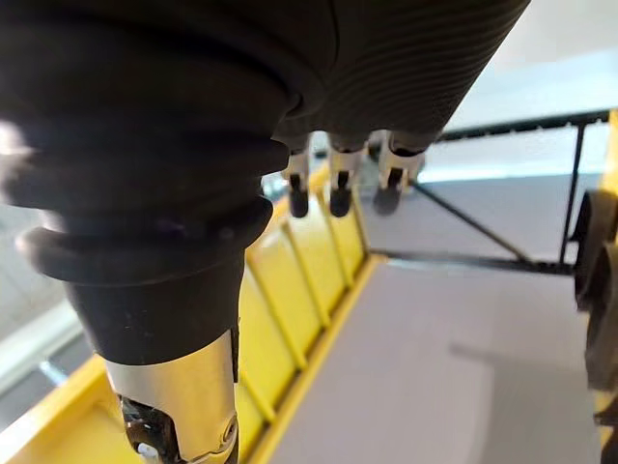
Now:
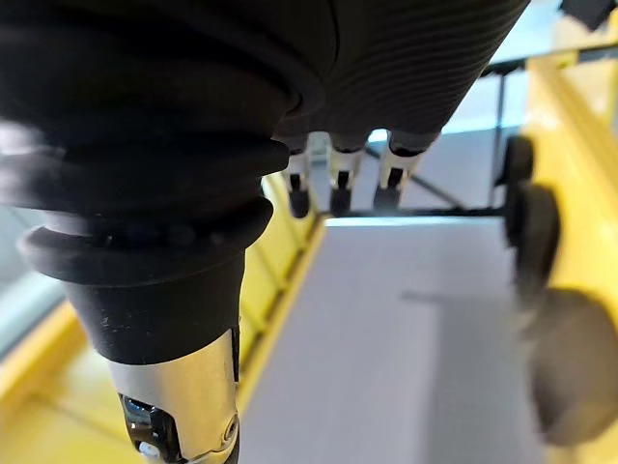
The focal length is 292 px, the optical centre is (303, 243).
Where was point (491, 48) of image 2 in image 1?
on the gripper
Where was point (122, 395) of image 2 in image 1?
on the gripper
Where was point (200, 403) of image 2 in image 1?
on the gripper
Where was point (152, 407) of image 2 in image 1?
on the gripper
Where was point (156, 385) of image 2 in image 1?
on the gripper
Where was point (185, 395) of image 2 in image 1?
on the gripper
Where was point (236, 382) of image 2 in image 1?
on the gripper
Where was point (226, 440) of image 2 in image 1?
on the gripper
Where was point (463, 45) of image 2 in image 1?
on the gripper
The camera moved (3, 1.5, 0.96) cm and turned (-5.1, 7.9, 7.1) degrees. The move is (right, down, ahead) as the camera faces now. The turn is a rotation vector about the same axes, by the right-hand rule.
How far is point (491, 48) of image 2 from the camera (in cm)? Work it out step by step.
Same point in image 1: it moves with the camera, so can't triangulate
Depth ~ 6.5 cm
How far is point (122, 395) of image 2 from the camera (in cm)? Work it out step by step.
Same point in image 1: it moves with the camera, so can't triangulate
Depth ~ 7.2 cm
